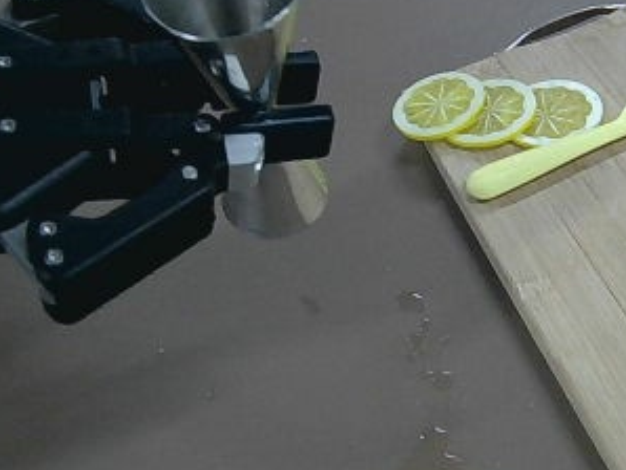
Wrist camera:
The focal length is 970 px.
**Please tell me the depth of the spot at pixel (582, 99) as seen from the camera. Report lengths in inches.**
21.5 inches

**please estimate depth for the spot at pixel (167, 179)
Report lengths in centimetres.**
30.8 centimetres

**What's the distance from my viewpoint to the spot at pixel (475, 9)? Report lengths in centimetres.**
67.1 centimetres

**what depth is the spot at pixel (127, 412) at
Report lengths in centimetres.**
51.4 centimetres

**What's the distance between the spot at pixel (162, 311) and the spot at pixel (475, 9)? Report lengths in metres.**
0.304 metres

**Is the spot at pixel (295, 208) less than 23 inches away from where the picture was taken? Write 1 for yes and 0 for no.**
1

